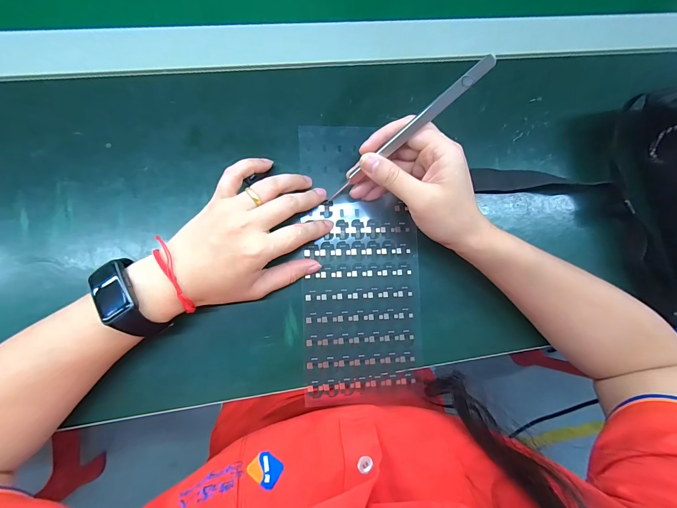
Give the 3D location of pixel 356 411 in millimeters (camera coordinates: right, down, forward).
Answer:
(16, 141, 281)

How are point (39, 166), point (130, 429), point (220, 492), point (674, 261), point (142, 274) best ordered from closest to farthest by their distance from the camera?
point (220, 492)
point (142, 274)
point (39, 166)
point (674, 261)
point (130, 429)

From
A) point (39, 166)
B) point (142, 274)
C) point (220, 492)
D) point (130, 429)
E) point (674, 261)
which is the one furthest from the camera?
point (130, 429)

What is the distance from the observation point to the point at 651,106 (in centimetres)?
28.9

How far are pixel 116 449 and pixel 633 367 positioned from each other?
4.153 ft

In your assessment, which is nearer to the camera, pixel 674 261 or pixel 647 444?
pixel 647 444

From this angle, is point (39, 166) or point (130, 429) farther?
point (130, 429)

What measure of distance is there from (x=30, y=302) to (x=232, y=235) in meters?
0.20

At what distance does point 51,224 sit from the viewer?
26.9cm

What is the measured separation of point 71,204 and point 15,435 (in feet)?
0.58

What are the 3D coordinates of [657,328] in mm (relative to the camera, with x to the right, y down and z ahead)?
(274, 64, 269)

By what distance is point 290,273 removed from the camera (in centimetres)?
27.2

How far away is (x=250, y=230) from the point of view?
0.23m

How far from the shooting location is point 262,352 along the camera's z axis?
28.7 cm

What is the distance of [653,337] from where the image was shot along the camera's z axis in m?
0.27

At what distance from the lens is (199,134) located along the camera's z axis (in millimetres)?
280

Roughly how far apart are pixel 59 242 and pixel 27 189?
0.05m

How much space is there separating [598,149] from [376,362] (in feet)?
1.05

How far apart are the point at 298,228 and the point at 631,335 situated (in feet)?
0.96

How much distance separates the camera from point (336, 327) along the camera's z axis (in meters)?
0.29

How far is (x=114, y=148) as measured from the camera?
0.28 metres

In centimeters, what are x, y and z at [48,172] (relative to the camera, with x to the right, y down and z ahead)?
(-25.1, -7.0, 27.1)

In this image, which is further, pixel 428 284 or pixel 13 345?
pixel 428 284
